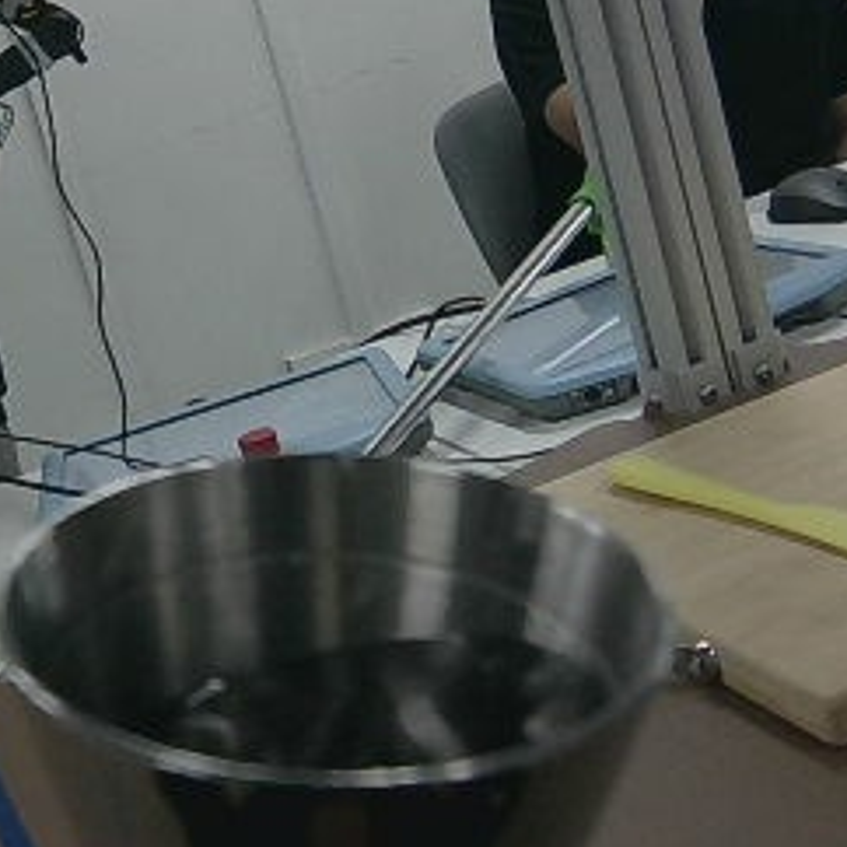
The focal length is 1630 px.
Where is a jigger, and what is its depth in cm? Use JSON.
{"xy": [299, 806], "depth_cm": 17.8}
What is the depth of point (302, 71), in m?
2.776
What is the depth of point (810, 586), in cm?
55.1
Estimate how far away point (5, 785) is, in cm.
62.5
